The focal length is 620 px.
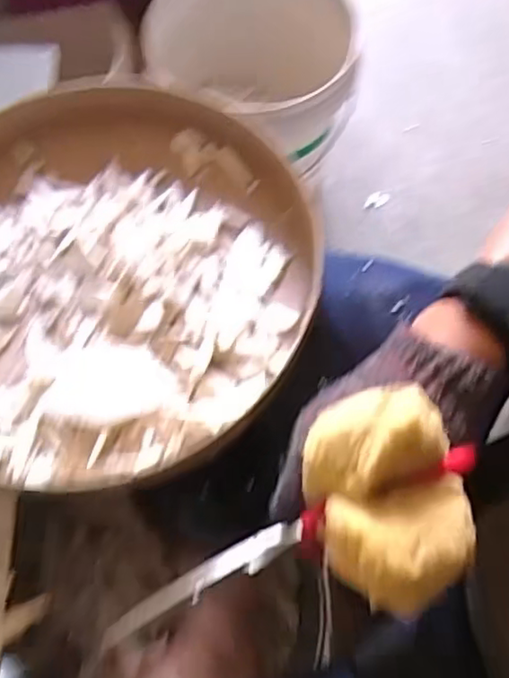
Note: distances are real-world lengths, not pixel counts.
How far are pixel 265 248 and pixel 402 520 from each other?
0.235m

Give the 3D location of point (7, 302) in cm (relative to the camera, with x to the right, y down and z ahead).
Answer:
(-17.4, -2.8, 42.6)

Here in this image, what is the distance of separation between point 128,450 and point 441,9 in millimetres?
1259

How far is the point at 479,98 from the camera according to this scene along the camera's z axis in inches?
43.37

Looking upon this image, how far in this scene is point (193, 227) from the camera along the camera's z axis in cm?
44.5

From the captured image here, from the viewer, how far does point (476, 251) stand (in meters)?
1.031

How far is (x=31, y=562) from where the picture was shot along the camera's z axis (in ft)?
2.148

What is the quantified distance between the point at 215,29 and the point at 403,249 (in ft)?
1.549

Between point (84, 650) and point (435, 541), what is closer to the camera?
point (435, 541)

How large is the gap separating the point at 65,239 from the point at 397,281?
24.2 centimetres

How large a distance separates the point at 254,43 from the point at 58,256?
60.5cm

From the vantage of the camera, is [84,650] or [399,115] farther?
[399,115]

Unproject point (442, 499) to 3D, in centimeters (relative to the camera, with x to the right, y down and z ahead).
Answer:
(7.8, 6.5, 27.7)

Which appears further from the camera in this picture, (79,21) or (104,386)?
(79,21)

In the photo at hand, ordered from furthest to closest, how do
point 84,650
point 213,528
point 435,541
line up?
point 84,650, point 213,528, point 435,541

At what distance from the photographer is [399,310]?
435 millimetres

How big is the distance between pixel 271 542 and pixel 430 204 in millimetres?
865

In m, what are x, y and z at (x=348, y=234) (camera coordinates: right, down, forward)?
(0.157, -0.182, 1.039)

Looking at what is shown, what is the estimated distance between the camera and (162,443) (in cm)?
38.7

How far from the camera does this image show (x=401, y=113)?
1103mm

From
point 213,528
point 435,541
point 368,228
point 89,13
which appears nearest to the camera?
point 435,541

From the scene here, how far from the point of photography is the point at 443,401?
1.010 ft

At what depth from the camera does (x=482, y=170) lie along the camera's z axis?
1056mm
